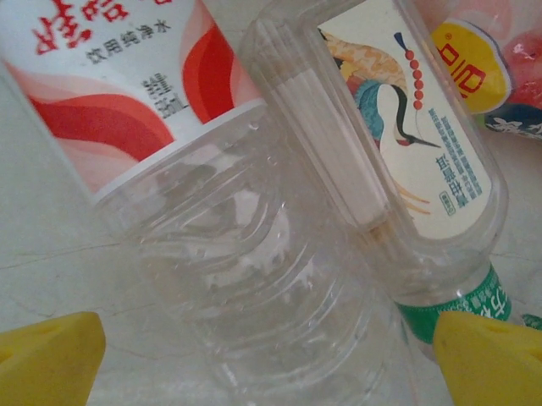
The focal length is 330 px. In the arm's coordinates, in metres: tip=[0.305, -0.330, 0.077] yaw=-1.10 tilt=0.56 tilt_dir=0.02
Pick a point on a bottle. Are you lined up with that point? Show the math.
Bottle: at (386, 134)
Spot straight below the gripper: (234, 289)
Error right in the image ~ 0.036 m
Error up in the image ~ 0.056 m
Image right, in the arm's axes = (cos(yaw), sin(yaw)) = (cos(-1.10), sin(-1.10)) = (0.454, -0.891)
Image up, in the arm's axes = (-sin(yaw), cos(yaw)) = (0.891, 0.454)
Move = error right * image right + error up * image up = 0.036 * (0.454, -0.891) + 0.056 * (0.891, 0.454) = (0.066, -0.007) m
Goal = tip + move = (0.305, -0.330) + (0.066, -0.007) = (0.371, -0.337) m
Distance to move = sqrt(0.066**2 + (-0.007)**2) = 0.066 m
Lined up (within 0.02 m)? 0.066 >= 0.02, so no
